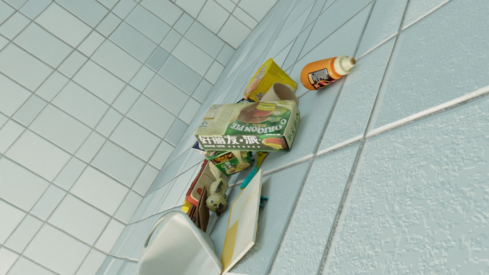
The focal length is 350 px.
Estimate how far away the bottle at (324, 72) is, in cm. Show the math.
Edge pixels: (300, 81), (355, 59)
Real size ≈ 13.3 cm
Size in the image = √((355 − 300)² + (81 − 59)²) = 59 px
Depth = focal length × real size / size in the image = 350 × 13.3 / 59 = 78.9 cm
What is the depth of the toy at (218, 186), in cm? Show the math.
Edge pixels: (209, 161), (218, 215)
Real size ≈ 14.9 cm
Size in the image = √((218 − 209)² + (215 − 161)²) = 55 px
Depth = focal length × real size / size in the image = 350 × 14.9 / 55 = 94.8 cm
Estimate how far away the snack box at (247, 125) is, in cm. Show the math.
Edge pixels: (197, 129), (298, 125)
Real size ≈ 24.5 cm
Size in the image = √((298 − 197)² + (129 − 125)²) = 101 px
Depth = focal length × real size / size in the image = 350 × 24.5 / 101 = 84.9 cm
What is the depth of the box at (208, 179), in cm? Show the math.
Edge pixels: (213, 163), (191, 204)
Real size ≈ 13.9 cm
Size in the image = √((213 − 191)² + (204 − 163)²) = 47 px
Depth = focal length × real size / size in the image = 350 × 13.9 / 47 = 103.5 cm
